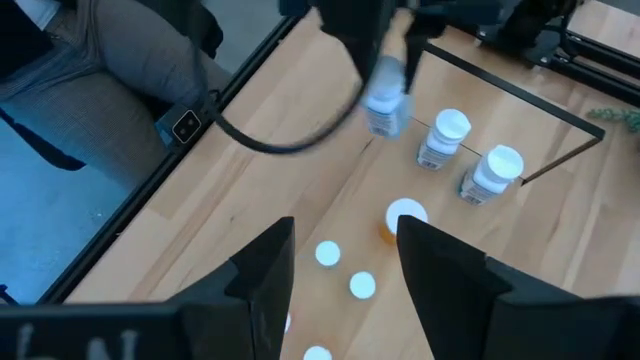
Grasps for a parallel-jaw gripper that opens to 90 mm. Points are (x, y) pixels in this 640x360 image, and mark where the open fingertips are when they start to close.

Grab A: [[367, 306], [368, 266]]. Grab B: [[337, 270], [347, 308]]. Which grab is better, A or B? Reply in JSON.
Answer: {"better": "A", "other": "slips"}

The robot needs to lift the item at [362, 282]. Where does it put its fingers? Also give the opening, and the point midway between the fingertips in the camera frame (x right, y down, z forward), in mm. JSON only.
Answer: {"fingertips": [[352, 265], [368, 306]], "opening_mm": 46, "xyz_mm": [47, 117, 359]}

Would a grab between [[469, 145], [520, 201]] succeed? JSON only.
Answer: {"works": true}

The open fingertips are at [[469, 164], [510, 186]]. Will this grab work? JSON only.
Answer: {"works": true}

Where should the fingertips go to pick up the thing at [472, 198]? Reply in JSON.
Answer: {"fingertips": [[466, 161], [515, 186]]}

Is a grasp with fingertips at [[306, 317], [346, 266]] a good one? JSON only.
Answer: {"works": false, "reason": "slips"}

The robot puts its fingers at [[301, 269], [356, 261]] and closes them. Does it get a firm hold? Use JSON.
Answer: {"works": false, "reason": "blocked"}

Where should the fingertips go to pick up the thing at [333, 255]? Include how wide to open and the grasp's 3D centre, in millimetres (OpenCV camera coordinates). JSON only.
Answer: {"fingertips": [[309, 257], [347, 256]], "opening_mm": 44, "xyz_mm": [12, 88, 371]}

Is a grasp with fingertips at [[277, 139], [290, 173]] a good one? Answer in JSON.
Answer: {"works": true}

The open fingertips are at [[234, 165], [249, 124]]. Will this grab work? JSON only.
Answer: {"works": true}

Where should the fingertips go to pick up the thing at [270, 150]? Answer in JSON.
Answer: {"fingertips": [[256, 162], [261, 140]]}

